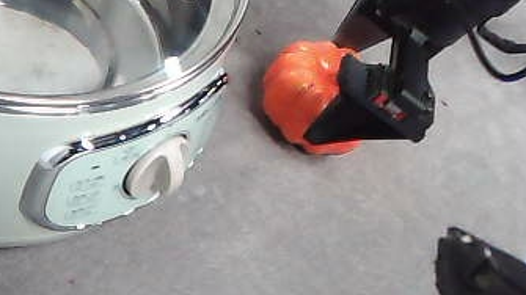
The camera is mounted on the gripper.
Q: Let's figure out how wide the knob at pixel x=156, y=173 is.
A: 3.6 cm
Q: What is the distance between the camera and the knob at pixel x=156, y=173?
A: 35.3 cm
